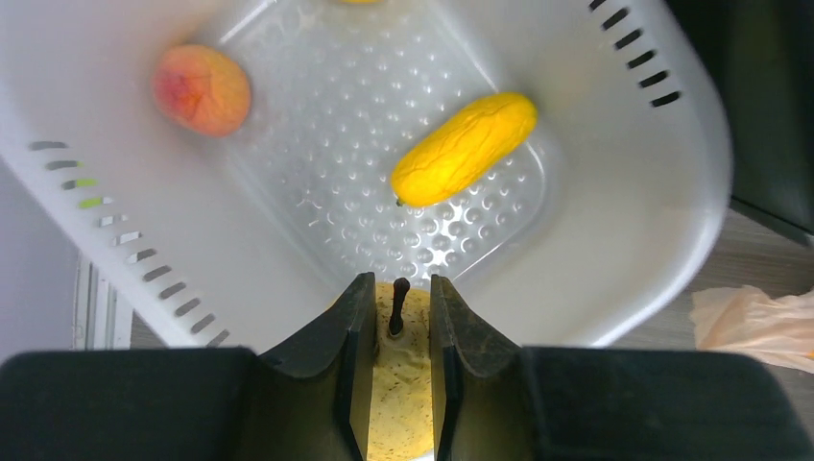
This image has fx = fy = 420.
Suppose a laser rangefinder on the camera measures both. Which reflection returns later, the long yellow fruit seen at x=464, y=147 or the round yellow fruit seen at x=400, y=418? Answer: the long yellow fruit
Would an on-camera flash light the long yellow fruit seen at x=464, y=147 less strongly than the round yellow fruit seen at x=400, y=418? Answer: yes
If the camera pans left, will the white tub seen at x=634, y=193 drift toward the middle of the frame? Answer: no
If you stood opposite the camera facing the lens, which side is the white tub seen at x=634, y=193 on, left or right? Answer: left
